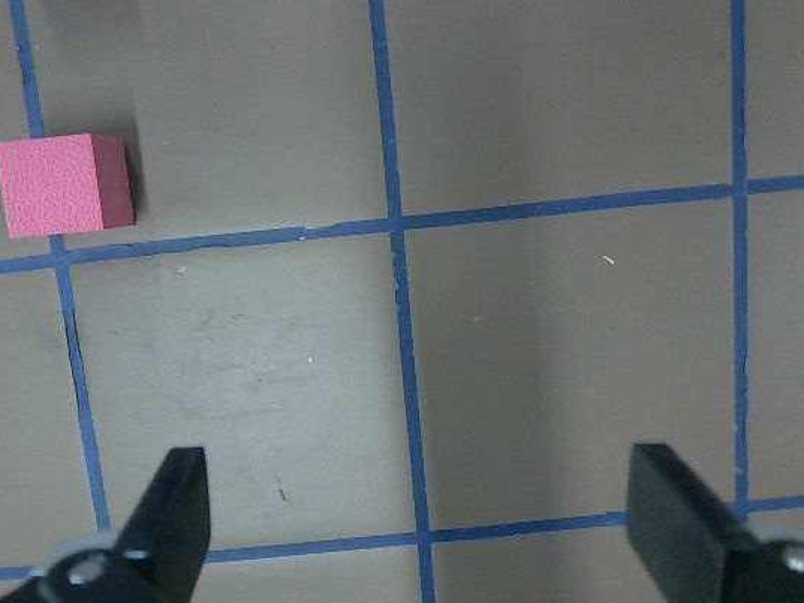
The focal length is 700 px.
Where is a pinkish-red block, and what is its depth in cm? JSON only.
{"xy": [63, 181], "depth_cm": 42.9}
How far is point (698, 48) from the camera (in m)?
0.470
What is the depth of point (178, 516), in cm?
12.4
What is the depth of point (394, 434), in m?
0.518
